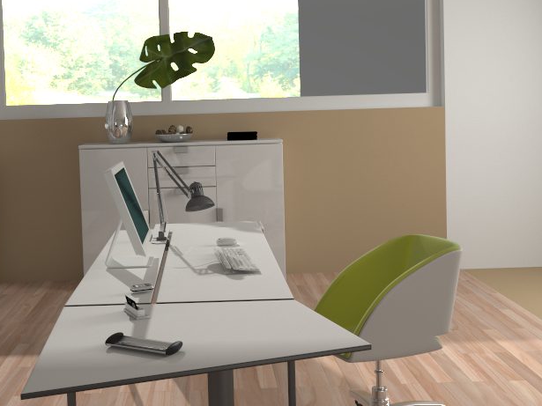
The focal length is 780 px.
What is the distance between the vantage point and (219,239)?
3.76m

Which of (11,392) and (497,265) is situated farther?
(497,265)

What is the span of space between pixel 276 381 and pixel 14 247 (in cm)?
304

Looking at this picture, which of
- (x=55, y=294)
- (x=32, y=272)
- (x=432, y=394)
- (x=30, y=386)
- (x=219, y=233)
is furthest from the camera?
(x=32, y=272)

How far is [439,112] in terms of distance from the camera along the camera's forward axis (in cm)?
625

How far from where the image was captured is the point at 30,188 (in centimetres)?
604

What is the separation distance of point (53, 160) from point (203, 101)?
1283 millimetres

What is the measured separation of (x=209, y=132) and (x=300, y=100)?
785 millimetres

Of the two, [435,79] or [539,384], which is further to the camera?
[435,79]

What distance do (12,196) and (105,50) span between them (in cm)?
138

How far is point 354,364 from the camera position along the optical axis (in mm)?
4177

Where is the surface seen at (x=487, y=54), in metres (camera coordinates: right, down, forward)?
(1.71, -1.18, 6.22)

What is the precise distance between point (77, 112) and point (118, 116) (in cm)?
56

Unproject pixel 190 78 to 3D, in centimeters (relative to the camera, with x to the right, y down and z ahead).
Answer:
(-64, -100, 616)

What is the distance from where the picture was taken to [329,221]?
20.6 ft

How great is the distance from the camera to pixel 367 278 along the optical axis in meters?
3.27

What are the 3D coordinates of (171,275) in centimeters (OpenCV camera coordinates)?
(-40, 29, 314)

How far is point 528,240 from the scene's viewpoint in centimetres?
645

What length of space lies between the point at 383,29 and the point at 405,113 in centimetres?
70

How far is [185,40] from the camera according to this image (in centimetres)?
582

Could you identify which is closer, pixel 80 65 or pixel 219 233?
pixel 219 233

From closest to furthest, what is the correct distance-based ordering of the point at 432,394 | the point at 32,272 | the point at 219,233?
the point at 432,394 < the point at 219,233 < the point at 32,272

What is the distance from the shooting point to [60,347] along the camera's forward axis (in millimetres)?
2222
